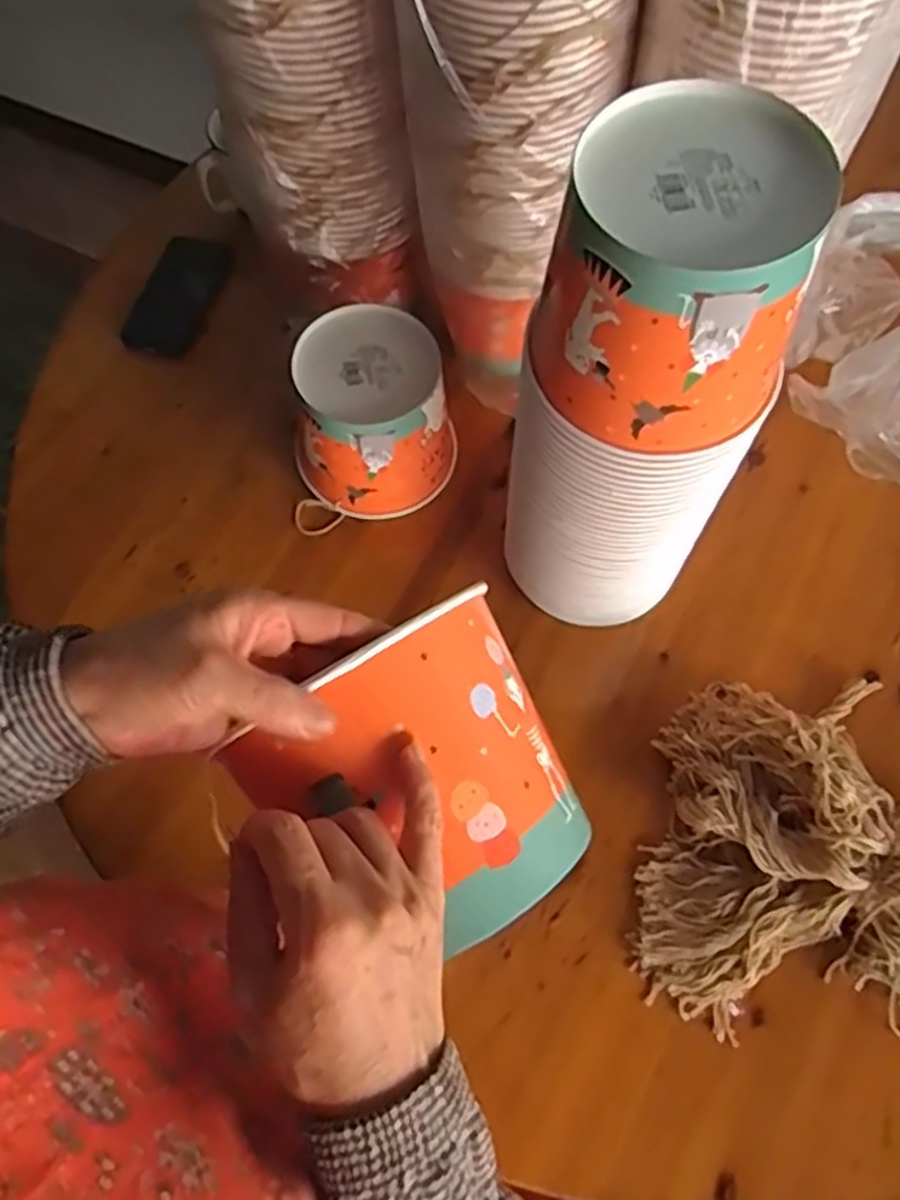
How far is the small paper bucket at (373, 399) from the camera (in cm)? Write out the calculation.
Edge pixels: (373, 304), (373, 521)
True span ~ 20.6 cm
Apparent span = 521 - 304 = 217 px
Focal length ~ 800 px
Distance = focal length * true span / apparent span = 800 * 20.6 / 217 = 75.9 cm
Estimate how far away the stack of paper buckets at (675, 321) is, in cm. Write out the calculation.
Edge pixels: (738, 84), (570, 624)
True span ~ 40.0 cm
Apparent span = sqrt((738 - 570)**2 + (624 - 84)**2) = 566 px
Distance = focal length * true span / apparent span = 800 * 40.0 / 566 = 56.5 cm
